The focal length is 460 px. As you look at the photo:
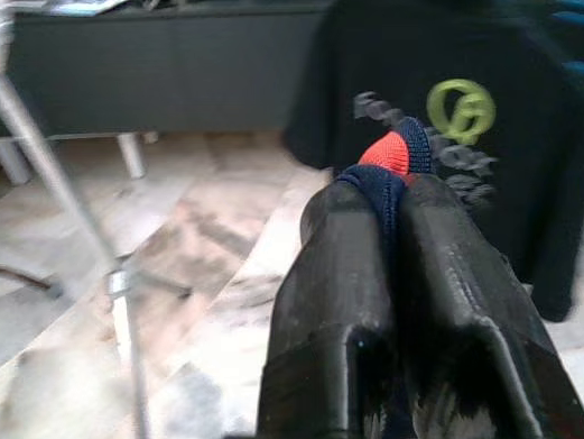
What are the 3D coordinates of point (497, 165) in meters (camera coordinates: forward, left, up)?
(0.480, -0.224, 0.059)

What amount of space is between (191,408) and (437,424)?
928 millimetres

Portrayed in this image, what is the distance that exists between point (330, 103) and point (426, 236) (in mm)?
569

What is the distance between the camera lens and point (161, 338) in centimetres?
103.7

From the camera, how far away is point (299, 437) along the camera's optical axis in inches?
2.32

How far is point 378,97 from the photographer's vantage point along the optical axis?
1.809ft

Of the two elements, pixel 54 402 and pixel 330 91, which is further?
pixel 54 402

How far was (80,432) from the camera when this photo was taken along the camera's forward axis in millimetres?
883

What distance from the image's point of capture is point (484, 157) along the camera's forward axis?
1.585 feet

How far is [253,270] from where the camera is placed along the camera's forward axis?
1.19 m

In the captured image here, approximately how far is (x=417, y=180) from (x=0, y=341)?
122.4cm

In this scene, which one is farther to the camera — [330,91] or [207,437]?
[207,437]

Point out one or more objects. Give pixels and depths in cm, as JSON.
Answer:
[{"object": "navy red sock", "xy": [388, 153], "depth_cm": 9.5}]

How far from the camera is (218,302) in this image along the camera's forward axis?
1.11 meters

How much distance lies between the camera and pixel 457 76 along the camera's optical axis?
0.47 m

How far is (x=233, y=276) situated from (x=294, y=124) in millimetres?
605

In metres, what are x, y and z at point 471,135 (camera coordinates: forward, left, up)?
(0.481, -0.195, 0.092)
